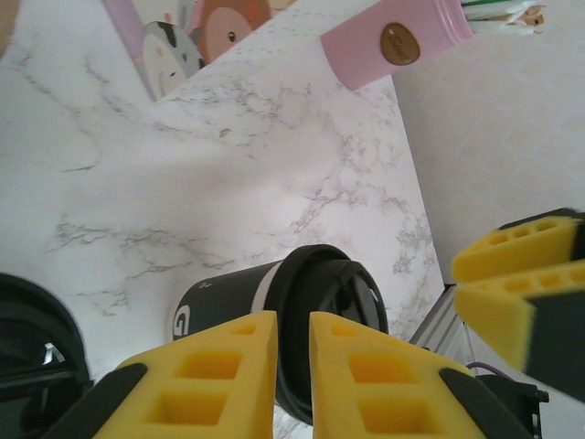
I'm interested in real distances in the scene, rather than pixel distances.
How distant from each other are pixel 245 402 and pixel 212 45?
0.201 metres

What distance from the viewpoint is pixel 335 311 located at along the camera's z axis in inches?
6.40

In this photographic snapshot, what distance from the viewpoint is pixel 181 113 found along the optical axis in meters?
0.267

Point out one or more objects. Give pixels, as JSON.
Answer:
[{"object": "cup", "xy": [275, 306]}]

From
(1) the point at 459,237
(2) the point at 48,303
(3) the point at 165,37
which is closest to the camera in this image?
(2) the point at 48,303

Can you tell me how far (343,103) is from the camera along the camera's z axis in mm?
463

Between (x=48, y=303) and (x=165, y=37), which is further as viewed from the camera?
(x=165, y=37)

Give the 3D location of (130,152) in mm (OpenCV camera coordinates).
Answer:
(-105, -43, 232)

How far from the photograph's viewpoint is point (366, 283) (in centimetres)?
18.8

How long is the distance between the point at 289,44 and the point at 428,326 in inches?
18.67

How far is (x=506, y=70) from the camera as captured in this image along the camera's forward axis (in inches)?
22.32

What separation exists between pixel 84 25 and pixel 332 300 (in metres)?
0.224

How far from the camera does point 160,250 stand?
9.32 inches

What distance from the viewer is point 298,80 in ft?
1.286

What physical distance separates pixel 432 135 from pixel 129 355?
614 millimetres

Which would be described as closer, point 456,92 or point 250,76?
point 250,76

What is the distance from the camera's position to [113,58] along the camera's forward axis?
23.3 centimetres

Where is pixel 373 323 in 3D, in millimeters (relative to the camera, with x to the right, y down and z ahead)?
(43, 55, 188)
